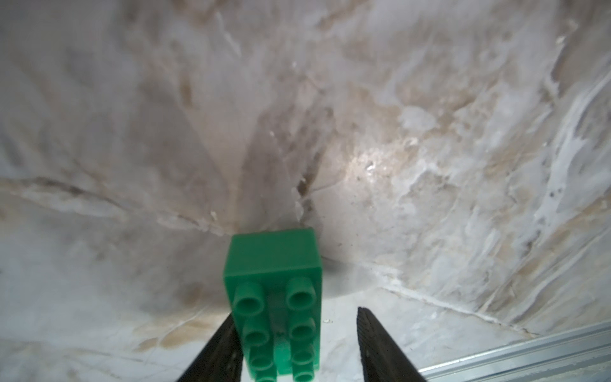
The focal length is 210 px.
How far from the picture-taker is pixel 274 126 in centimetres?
6.6

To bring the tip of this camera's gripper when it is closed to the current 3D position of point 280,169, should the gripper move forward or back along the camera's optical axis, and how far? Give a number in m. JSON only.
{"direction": "back", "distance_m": 0.022}

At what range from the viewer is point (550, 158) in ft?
0.273

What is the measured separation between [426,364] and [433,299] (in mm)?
73

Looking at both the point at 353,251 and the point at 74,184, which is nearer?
the point at 74,184

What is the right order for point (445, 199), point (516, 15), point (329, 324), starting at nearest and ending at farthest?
point (516, 15)
point (445, 199)
point (329, 324)

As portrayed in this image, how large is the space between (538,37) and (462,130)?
0.093ft

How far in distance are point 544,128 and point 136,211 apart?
0.482ft

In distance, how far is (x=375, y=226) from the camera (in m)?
0.089

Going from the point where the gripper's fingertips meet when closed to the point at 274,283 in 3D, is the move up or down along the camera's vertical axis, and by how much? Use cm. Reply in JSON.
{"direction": "up", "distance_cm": 2.5}

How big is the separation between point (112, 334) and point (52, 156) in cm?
8.4

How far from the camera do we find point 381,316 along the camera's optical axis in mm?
120

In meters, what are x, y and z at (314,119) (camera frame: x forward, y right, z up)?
(0.067, 0.004, 0.023)

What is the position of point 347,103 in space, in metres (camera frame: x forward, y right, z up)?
(0.066, 0.014, 0.027)

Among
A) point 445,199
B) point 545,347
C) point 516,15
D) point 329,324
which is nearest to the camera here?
point 516,15

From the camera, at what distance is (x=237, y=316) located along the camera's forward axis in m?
0.071

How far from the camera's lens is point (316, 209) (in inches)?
3.23

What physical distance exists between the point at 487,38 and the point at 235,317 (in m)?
0.111

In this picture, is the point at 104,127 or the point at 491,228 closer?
the point at 104,127

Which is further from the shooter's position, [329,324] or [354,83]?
[329,324]

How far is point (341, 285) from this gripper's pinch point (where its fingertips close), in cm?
2.4

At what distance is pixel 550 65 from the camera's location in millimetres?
67

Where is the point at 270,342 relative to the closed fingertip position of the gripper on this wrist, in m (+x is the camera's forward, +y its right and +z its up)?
(-0.016, -0.012, 0.001)

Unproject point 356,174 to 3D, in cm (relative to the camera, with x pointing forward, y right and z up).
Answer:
(7.7, 2.0, 0.8)

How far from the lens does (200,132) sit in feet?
0.212

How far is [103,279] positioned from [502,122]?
15.9cm

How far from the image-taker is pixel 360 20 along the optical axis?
0.056 m
